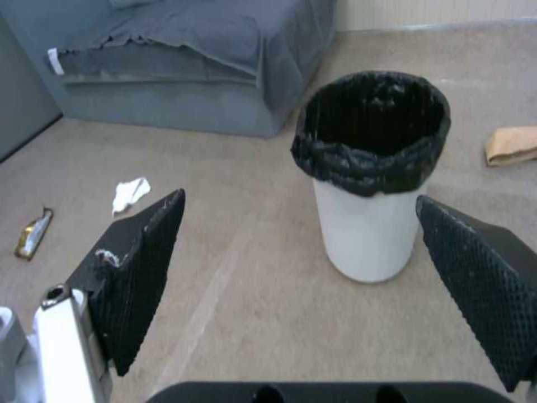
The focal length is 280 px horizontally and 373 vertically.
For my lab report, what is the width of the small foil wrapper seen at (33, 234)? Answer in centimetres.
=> Approx. 6.6 centimetres.
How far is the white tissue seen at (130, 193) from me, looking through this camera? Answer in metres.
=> Approx. 0.975 metres.
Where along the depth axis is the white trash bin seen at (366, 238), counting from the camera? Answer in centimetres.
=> Approx. 50.9 centimetres.
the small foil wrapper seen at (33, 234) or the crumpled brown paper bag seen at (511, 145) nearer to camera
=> The crumpled brown paper bag.
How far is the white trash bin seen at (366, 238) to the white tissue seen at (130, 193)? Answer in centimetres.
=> Approx. 81.9 centimetres.
